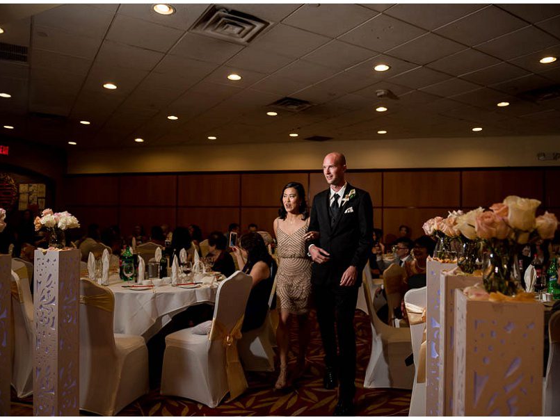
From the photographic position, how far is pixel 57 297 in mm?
2444

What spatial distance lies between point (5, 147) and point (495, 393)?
423 inches

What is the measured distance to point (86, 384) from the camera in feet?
9.66

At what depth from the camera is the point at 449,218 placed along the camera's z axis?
1.96 meters

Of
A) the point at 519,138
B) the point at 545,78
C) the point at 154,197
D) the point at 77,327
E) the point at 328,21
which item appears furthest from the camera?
the point at 154,197

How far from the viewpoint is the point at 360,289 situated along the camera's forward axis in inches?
229

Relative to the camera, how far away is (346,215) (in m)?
2.89

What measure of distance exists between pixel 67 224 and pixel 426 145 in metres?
8.40

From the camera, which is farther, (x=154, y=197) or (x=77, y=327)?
(x=154, y=197)

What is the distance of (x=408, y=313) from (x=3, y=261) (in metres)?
2.13

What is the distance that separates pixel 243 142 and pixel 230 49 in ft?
19.0

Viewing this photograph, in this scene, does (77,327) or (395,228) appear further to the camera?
(395,228)

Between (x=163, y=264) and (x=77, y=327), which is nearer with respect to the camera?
(x=77, y=327)

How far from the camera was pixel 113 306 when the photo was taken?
2774mm

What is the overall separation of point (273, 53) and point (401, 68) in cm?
156

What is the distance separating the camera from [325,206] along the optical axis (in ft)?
9.84

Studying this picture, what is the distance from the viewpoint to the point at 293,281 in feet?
10.6

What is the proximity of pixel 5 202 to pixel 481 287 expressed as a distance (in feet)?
40.0

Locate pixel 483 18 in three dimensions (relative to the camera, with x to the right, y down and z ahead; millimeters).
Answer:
(1783, -1677, 3717)

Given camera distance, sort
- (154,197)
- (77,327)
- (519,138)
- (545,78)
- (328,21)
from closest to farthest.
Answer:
(77,327) → (328,21) → (545,78) → (519,138) → (154,197)

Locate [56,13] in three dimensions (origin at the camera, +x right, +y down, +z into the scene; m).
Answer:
(-1.94, -1.70, 3.76)

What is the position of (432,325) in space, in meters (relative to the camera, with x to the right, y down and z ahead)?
(0.68, 0.52, 1.91)

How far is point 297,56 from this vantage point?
4665 millimetres
